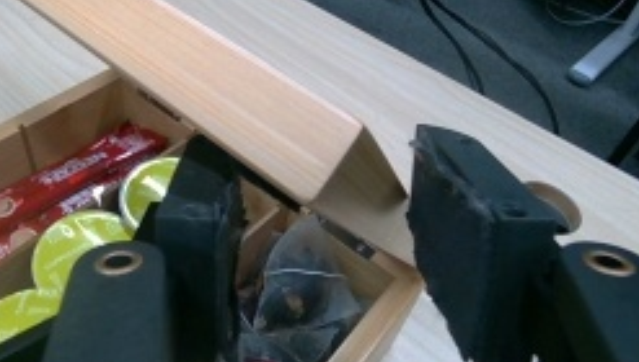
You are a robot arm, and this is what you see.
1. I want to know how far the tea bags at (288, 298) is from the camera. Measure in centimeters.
26.8 centimeters
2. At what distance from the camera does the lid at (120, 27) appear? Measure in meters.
0.092 meters
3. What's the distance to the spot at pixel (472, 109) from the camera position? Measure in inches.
19.5 inches
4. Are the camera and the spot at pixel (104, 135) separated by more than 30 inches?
no
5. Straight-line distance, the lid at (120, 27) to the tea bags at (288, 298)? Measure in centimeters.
19.5 centimeters
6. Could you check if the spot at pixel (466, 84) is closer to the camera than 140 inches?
yes
